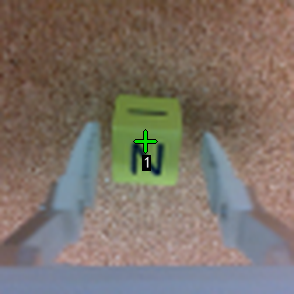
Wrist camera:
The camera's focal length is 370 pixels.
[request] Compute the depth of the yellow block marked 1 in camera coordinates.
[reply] I'd say 17.9 cm.
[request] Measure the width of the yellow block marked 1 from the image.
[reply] 3.2 cm or so.
